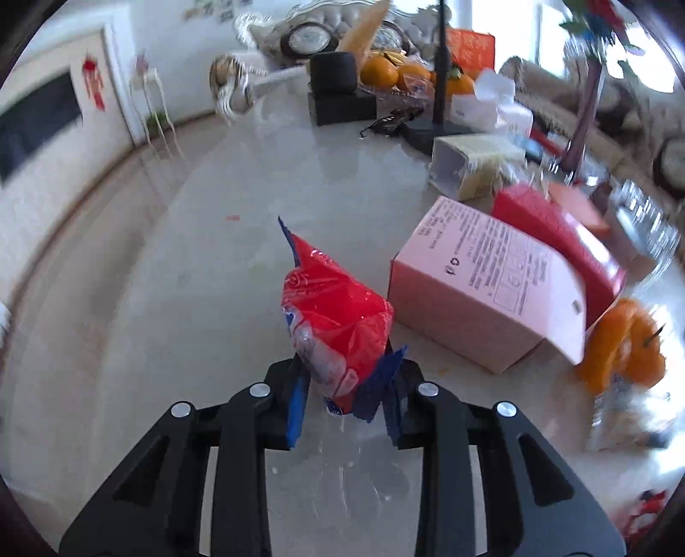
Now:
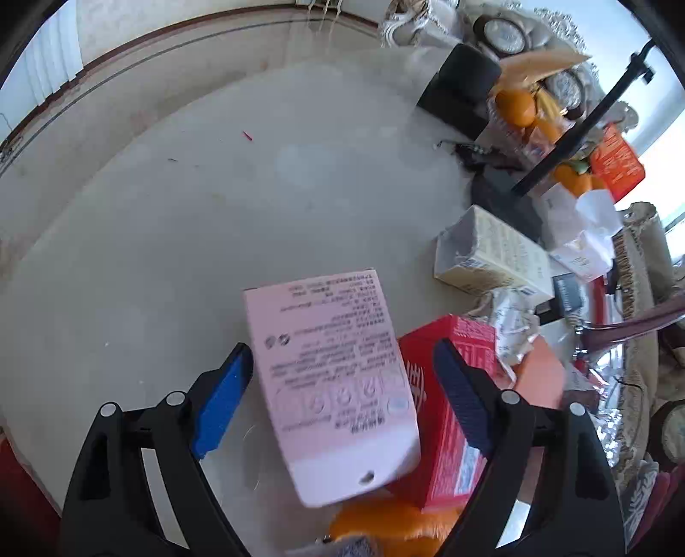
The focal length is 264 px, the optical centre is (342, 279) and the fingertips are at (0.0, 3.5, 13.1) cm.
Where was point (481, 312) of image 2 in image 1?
[504, 186]
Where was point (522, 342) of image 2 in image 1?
[540, 185]
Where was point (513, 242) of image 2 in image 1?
[474, 140]
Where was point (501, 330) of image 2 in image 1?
[526, 184]
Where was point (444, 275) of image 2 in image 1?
[461, 194]
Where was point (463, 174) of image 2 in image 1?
[394, 142]
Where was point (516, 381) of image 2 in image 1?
[561, 211]
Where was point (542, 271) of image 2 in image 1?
[505, 144]
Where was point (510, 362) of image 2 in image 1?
[546, 201]
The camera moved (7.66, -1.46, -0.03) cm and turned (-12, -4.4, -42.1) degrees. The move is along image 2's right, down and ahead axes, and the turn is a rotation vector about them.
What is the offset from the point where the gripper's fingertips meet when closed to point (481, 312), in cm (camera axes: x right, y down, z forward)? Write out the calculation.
Match in image 1: (504, 186)
Lens distortion: too large to triangulate
Depth by eye ~ 15.1 cm
Right of the camera ~ 8.9 cm
Down from the camera ~ 2.1 cm
Offset = (right, down, depth) - fingertips = (8.9, 2.1, 15.1) - (0.0, 3.5, 13.1) = (8.9, -1.4, 2.0) cm
If I closed now, would that point be between the fingertips? no
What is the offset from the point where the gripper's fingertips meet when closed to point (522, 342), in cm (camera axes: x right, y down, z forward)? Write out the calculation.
Match in image 1: (540, 185)
Lens distortion: too large to triangulate
Depth by eye ~ 14.4 cm
Right of the camera ~ 12.2 cm
Down from the camera ~ 4.3 cm
Offset = (right, down, depth) - fingertips = (12.2, 4.3, 14.4) - (0.0, 3.5, 13.1) = (12.2, 0.8, 1.3) cm
If I closed now, would that point be between the fingertips? no
